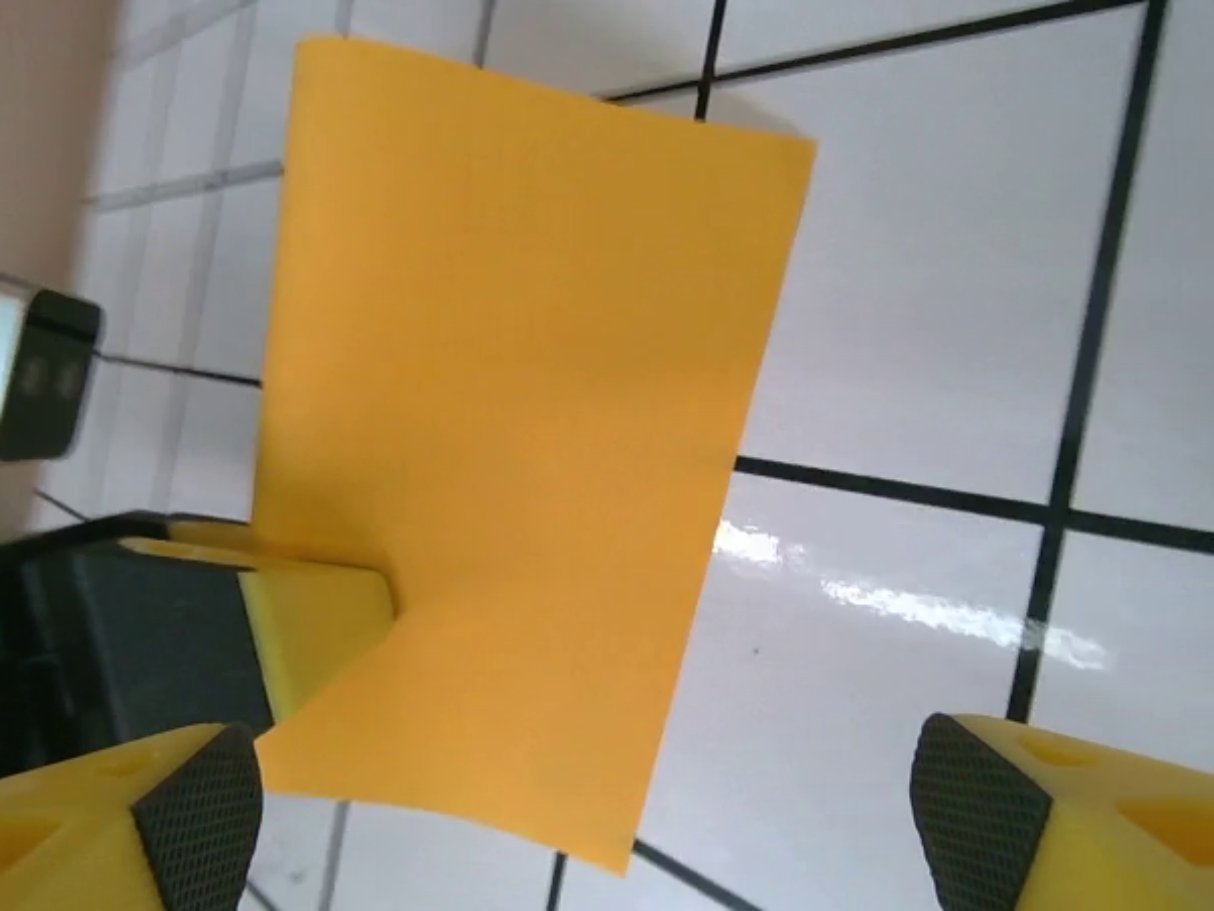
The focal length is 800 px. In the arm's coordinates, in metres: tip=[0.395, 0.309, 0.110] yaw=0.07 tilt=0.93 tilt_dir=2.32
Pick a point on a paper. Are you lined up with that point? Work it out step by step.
Paper: pixel (531, 273)
Spot straight below the gripper: (888, 703)
Error right in the picture ≈ -0.067 m
Error up in the picture ≈ 0.107 m
Picture right, in the arm's axes = (cos(yaw), sin(yaw)) = (cos(0.07), sin(0.07)) = (0.998, 0.070)
Picture up, in the arm's axes = (-sin(yaw), cos(yaw)) = (-0.070, 0.998)
Move = error right · picture right + error up · picture up = -0.067 · (0.998, 0.070) + 0.107 · (-0.070, 0.998) = (-0.074, 0.102) m
Goal = tip + move = (0.395, 0.309) + (-0.074, 0.102) = (0.321, 0.411) m
Distance to move = √((-0.074)² + 0.102²) = 0.126 m
Lined up (within 0.02 m)? 0.126 ≥ 0.02, so no
